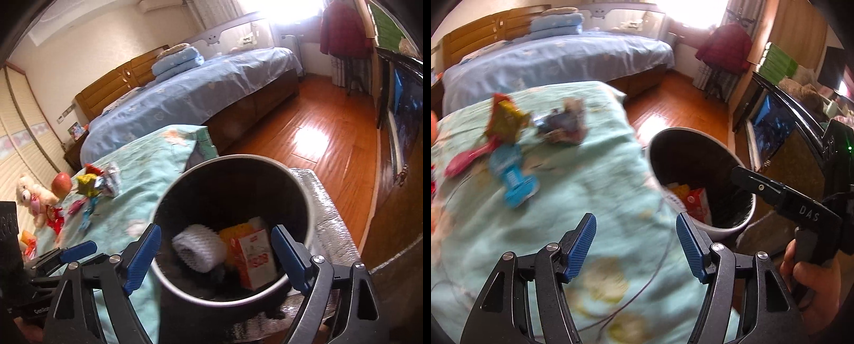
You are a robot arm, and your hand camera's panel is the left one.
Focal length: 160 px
[INFO] camera range to the round dark trash bin seen at column 305, row 196 (cm): 15.9
[INFO] camera range to the blue bed seen at column 198, row 90 (cm): 66.0
[INFO] camera range to pixel column 283, row 181 (cm): 20.2
[INFO] camera range to pixel column 290, row 200 (cm): 19.5
